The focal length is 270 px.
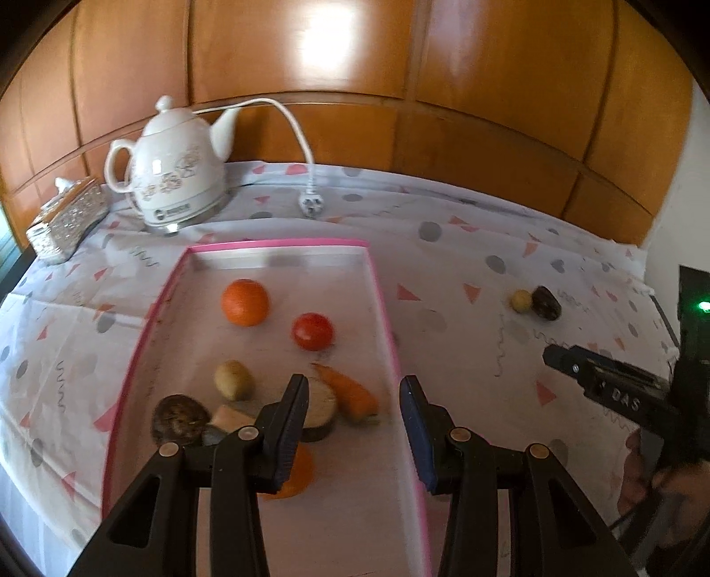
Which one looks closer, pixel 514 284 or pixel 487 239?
pixel 514 284

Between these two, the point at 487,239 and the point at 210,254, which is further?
the point at 487,239

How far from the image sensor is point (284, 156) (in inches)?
16.17

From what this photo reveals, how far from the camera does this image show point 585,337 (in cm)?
25.2

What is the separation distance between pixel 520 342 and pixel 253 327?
0.830 feet

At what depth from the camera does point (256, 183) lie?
16.03 inches

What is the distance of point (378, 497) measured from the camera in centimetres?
13.4

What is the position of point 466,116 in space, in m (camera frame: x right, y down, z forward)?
(0.189, -0.321, 0.340)

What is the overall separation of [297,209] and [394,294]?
0.197m

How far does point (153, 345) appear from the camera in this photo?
0.569 feet

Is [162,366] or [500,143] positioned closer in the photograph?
[162,366]

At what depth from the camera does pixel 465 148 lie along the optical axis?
15.04 inches

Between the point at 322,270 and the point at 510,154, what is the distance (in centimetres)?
41.2

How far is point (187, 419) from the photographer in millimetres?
133

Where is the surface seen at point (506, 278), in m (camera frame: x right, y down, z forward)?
(0.199, -0.040, 0.308)

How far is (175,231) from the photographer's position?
31.5 centimetres

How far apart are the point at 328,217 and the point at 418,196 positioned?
16.6 cm

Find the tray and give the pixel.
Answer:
(353, 296)
